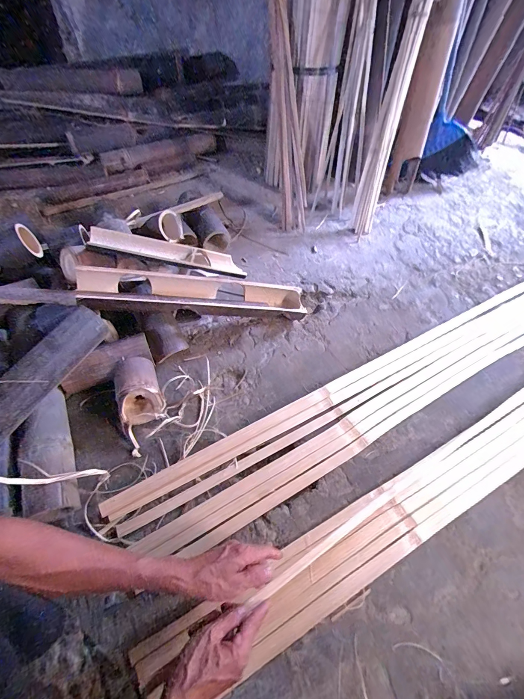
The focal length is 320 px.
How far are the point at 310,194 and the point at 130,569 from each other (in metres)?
1.095

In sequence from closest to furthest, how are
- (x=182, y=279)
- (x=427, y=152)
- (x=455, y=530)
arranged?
(x=455, y=530) → (x=182, y=279) → (x=427, y=152)

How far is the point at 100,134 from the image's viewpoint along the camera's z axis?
1100mm

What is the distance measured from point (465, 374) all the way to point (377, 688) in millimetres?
615

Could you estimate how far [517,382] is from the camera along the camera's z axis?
0.780 meters

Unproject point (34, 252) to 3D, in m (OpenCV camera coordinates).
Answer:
(-0.502, -0.212, 0.698)

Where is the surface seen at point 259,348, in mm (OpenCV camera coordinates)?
(-9, -2, 766)

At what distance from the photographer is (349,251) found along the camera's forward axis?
995 mm

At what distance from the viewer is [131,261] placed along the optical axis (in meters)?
0.726

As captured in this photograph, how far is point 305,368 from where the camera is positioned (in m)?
0.746

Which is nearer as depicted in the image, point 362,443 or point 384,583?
point 384,583

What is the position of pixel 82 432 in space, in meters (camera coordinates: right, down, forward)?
(-0.348, 0.161, 0.606)

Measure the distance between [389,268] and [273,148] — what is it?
543 mm

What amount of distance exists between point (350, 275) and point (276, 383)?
0.418 m

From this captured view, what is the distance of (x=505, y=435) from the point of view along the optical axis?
2.293 feet

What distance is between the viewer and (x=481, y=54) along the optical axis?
129.8 centimetres

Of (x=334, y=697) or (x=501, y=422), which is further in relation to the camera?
(x=501, y=422)

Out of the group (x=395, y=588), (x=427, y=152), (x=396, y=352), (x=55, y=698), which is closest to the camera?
(x=55, y=698)

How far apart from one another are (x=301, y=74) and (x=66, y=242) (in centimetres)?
78.2

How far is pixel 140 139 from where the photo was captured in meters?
1.120

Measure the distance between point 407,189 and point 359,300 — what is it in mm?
595

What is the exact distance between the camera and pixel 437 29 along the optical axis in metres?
0.938

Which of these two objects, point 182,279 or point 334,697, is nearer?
point 334,697
